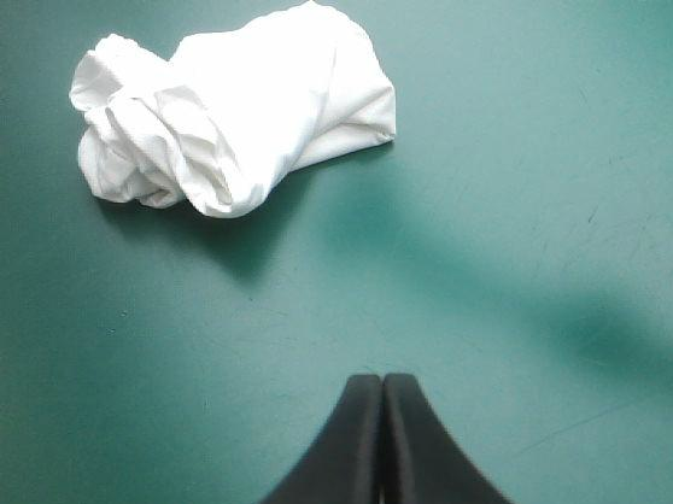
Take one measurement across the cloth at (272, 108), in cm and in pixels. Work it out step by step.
Real size ≈ 24.3 cm
Edge pixels: (81, 142), (394, 88)
Apparent size = sqrt((394 - 81)^2 + (142 - 88)^2) = 318 px
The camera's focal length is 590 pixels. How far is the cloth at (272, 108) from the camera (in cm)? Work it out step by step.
Distance from the camera = focal length * real size / apparent size = 590 * 24.3 / 318 = 45.1 cm
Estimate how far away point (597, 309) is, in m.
0.465
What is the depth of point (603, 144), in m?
0.544
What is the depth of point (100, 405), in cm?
39.7
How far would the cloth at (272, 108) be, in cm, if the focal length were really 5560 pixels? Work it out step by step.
Distance from the camera = focal length * real size / apparent size = 5560 * 24.3 / 318 = 424.9 cm
